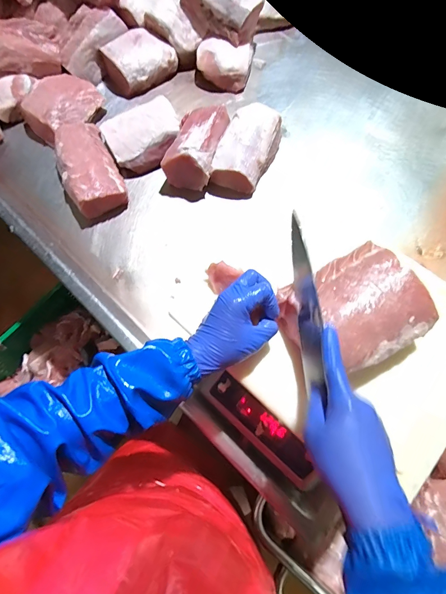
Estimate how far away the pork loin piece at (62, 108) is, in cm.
72.5
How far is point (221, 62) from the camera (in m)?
0.73
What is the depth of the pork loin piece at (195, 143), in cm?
67.5
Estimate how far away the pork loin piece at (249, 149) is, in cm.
68.0
